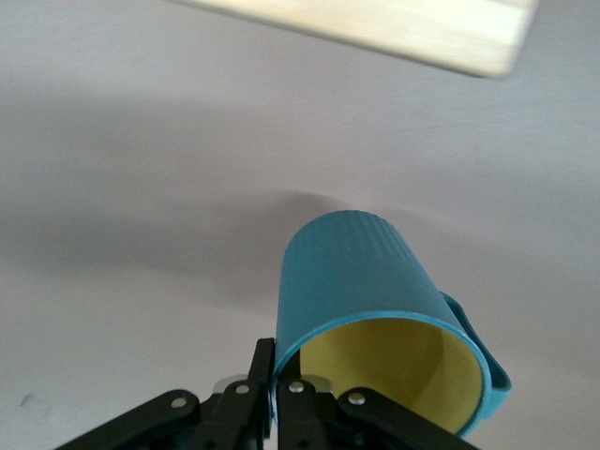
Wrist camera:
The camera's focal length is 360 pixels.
**Give me the range from the camera to the surface at x=472, y=118. In inches, please. Number only.**
9.6

**Find the cup. Give the pixel, then the depth in inches.**
x=375, y=309, 4.6 inches

